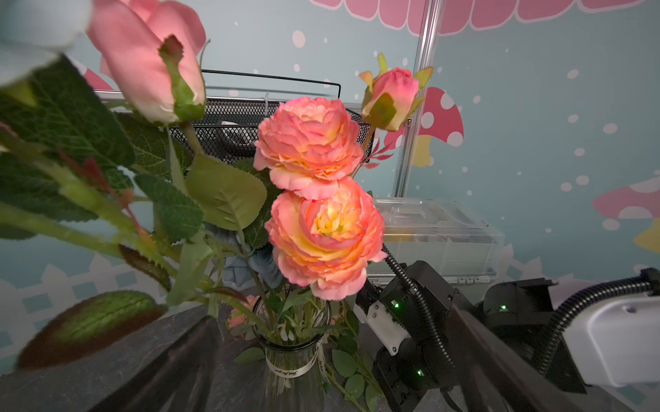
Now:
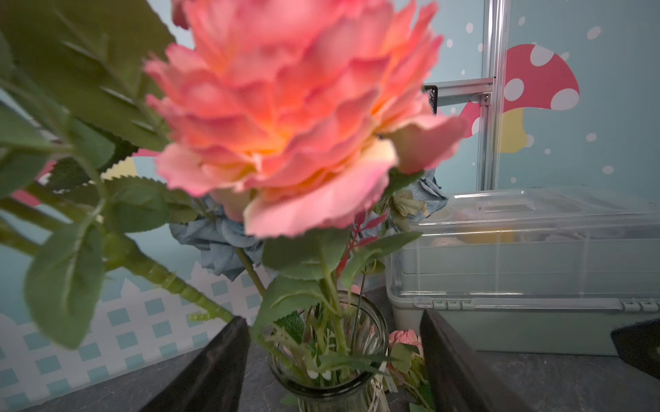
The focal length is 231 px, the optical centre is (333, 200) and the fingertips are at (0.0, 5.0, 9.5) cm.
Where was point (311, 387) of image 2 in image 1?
[281, 345]
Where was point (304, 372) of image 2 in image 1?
[278, 335]
